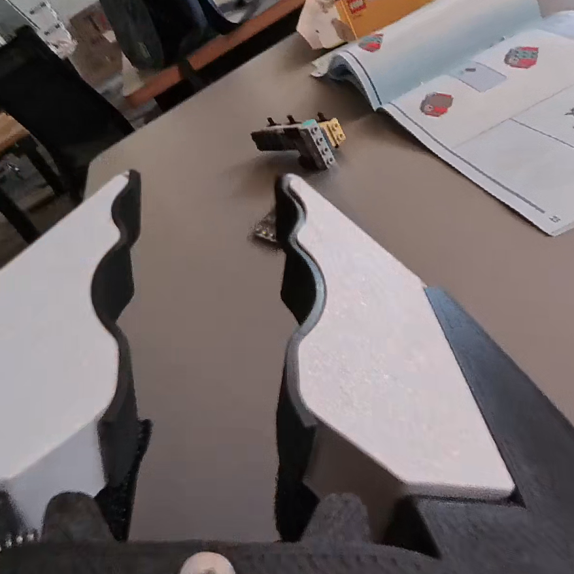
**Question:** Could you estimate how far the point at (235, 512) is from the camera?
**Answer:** It's roughly 19.6 cm from the lens.

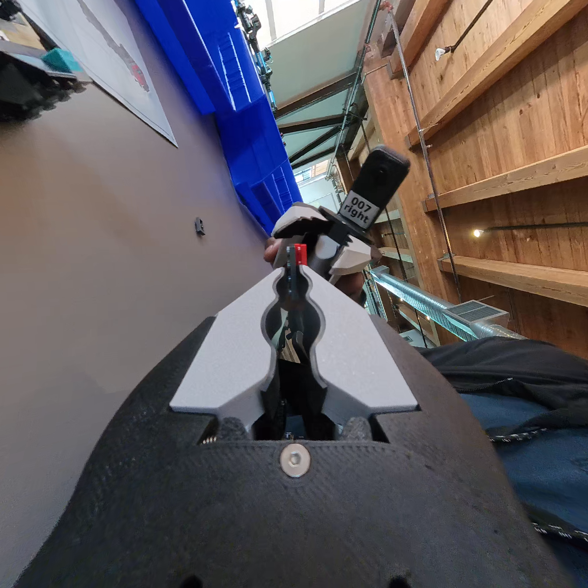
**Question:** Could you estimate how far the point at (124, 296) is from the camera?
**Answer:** It's roughly 12.2 cm from the lens.

